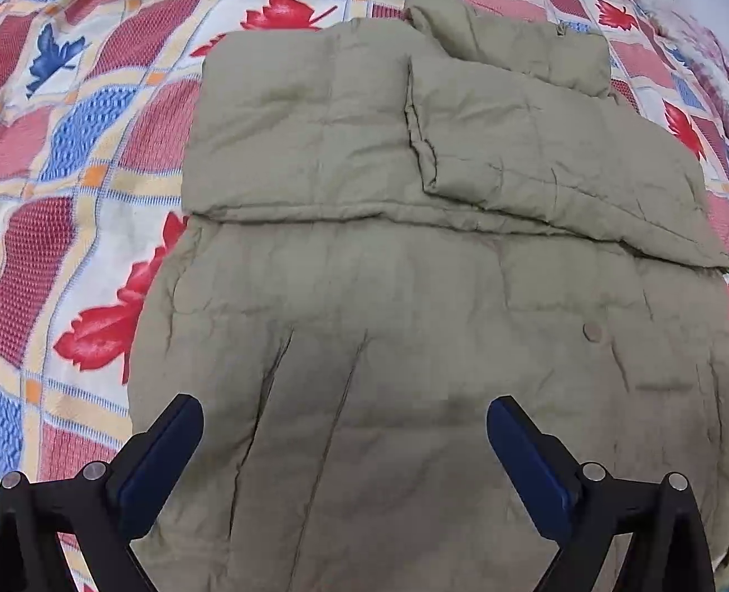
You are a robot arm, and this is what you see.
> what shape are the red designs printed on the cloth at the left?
they're shaped like leaves with pointed edges.
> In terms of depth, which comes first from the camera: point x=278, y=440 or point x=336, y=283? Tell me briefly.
Point x=278, y=440, by the look of it.
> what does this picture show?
a khaki garment lies partly folded on a patterned cloth, with two gripper fingers reaching in from the bottom of the view.
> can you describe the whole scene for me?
a khaki quilted piece of clothing is spread out with its top part folded over, filling most of the view. under it is a colorful cloth with red, blue, yellow and white patches and leaf designs. two black gripper fingers with blue pads stick in from the lower left and lower right.
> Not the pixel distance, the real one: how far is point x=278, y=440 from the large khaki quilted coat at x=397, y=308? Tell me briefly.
About 9.0 cm, straight-line.
